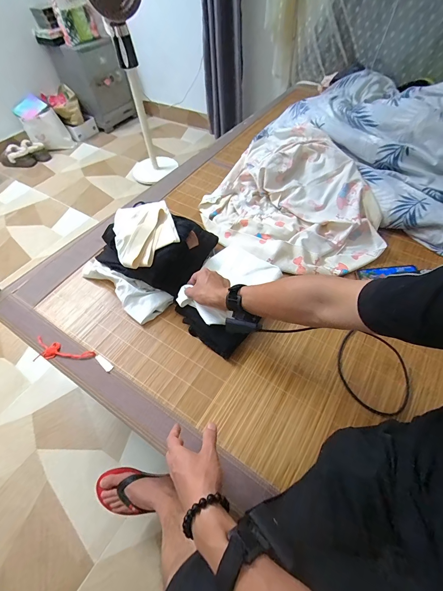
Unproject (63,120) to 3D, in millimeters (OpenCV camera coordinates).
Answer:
(-1181, -1305, 2105)

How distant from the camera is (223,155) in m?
1.17

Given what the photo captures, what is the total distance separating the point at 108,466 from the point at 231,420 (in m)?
0.58

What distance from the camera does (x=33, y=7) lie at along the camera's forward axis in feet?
6.01

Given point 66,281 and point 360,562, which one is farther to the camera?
point 66,281

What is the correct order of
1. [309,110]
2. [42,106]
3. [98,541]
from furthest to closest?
[42,106], [309,110], [98,541]

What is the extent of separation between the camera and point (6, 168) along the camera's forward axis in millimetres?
2008

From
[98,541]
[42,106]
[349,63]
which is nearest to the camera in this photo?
[98,541]

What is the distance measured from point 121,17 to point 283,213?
1254 mm

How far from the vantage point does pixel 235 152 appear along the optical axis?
3.874 ft

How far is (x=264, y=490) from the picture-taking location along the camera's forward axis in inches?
19.60

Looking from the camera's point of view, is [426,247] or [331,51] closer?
[426,247]

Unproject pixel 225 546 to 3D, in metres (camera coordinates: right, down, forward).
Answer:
(0.005, 0.276, 0.310)

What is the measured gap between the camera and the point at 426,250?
786 mm

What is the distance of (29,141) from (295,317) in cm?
249.3

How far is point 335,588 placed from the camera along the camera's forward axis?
35.8 cm

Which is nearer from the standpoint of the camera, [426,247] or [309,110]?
[426,247]

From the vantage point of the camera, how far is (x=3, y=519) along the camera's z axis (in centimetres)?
83.9

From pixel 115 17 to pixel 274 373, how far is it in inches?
65.49

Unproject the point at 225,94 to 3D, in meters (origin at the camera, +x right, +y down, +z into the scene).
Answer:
(0.025, -1.297, 1.817)

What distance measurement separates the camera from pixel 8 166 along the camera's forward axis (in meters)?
2.01

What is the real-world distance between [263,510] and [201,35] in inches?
87.30

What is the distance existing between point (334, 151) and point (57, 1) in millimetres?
2200
